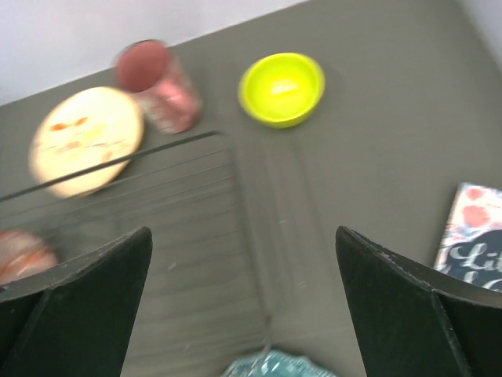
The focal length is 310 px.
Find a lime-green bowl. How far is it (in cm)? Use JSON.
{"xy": [281, 88], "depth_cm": 45.9}
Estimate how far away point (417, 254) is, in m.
0.37
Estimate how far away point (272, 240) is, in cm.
41.4
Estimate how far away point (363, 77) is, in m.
0.46
